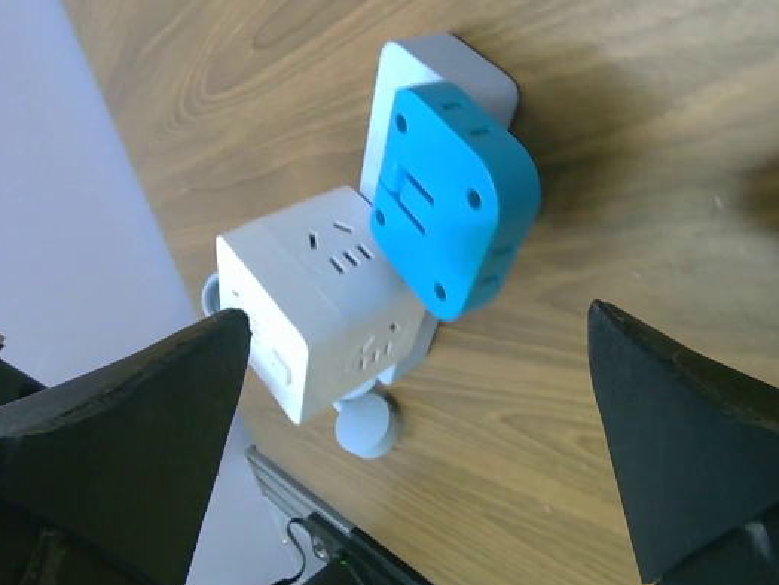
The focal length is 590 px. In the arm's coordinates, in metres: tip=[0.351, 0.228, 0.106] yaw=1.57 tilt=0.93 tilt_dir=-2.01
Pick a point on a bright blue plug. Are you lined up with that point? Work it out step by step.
Bright blue plug: at (458, 182)
Going straight down, the gripper lands at: (597, 227)
Gap right in the picture ≈ -0.014 m
Gap up in the picture ≈ 0.025 m
Picture right, in the arm's axes = (cos(yaw), sin(yaw)) = (cos(1.57), sin(1.57)) = (0.001, 1.000)
Picture up, in the arm's axes = (-sin(yaw), cos(yaw)) = (-1.000, 0.001)
Move = gap right * picture right + gap up * picture up = -0.014 * (0.001, 1.000) + 0.025 * (-1.000, 0.001) = (-0.025, -0.014) m
Target = tip + move = (0.351, 0.228) + (-0.025, -0.014) = (0.326, 0.214) m
Distance to move = sqrt((-0.025)^2 + (-0.014)^2) = 0.029 m
Lined up (within 0.02 m)? 0.029 >= 0.02, so no
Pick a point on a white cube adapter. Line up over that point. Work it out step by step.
White cube adapter: at (333, 313)
Going straight down, the gripper lands at: (597, 227)
Gap right in the picture ≈ -0.050 m
Gap up in the picture ≈ -0.029 m
Picture right, in the arm's axes = (cos(yaw), sin(yaw)) = (cos(1.57), sin(1.57)) = (0.001, 1.000)
Picture up, in the arm's axes = (-sin(yaw), cos(yaw)) = (-1.000, 0.001)
Move = gap right * picture right + gap up * picture up = -0.050 * (0.001, 1.000) + (-0.029) * (-1.000, 0.001) = (0.029, -0.050) m
Target = tip + move = (0.351, 0.228) + (0.029, -0.050) = (0.380, 0.178) m
Distance to move = sqrt(0.029^2 + (-0.050)^2) = 0.058 m
Lined up before moving (within 0.02 m)? 0.058 >= 0.02, so no
